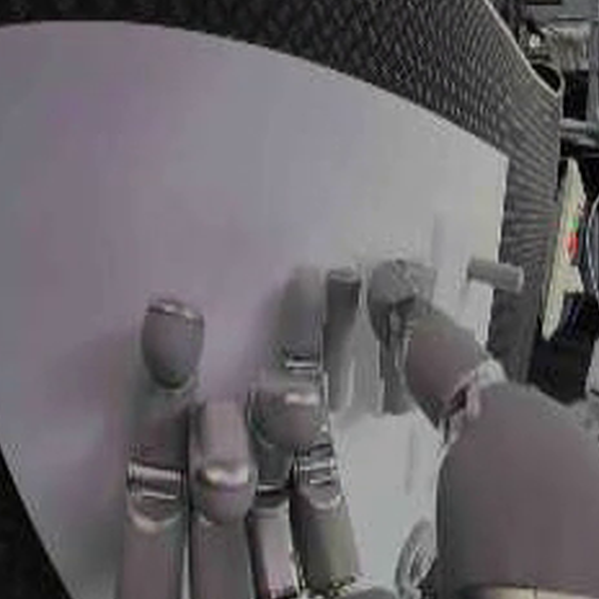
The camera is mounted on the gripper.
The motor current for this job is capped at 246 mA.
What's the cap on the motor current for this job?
246 mA
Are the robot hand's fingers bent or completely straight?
The fingers are bent at their joints.
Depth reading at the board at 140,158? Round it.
9 cm, roughly.
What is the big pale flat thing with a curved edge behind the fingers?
A white board or tabletop
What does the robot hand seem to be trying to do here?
Handle small grey pegs
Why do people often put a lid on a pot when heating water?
A lid traps heat so the water boils sooner.
